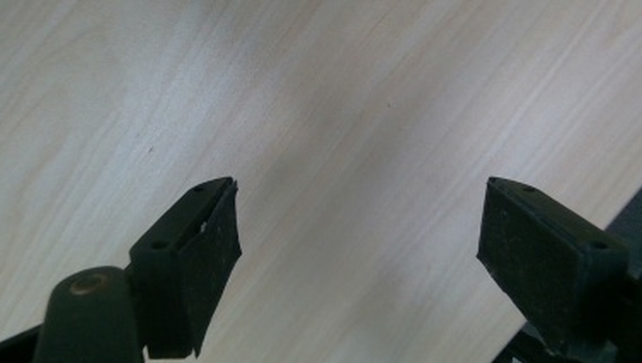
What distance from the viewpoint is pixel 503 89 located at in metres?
0.18

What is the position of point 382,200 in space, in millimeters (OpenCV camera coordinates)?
(30, 9, 181)

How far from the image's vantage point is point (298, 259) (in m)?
0.18

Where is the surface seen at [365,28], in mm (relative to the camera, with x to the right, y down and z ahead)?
(20, -68, 162)

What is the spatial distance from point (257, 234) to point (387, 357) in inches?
3.92

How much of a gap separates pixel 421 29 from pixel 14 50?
0.17 metres

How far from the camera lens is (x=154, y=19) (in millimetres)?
150

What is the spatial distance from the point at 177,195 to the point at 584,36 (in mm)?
207

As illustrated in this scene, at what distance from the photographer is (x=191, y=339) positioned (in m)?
0.07

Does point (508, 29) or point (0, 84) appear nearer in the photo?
point (0, 84)

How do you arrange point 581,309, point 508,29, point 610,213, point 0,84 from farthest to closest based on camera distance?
1. point 610,213
2. point 508,29
3. point 0,84
4. point 581,309

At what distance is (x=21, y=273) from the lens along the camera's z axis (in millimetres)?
164

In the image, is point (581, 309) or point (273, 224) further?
point (273, 224)

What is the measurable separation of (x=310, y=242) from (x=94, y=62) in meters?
0.12

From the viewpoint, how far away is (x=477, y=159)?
0.18 metres

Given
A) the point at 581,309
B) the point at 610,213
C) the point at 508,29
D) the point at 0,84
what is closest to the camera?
the point at 581,309

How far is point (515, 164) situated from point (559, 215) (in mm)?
121

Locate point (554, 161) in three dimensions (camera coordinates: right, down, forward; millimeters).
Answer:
(120, -11, 188)

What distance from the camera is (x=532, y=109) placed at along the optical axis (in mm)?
181

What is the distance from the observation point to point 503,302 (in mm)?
203

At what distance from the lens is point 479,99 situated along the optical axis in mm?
176

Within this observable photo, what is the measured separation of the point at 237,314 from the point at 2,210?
0.11m

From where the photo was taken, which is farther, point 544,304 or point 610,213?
point 610,213
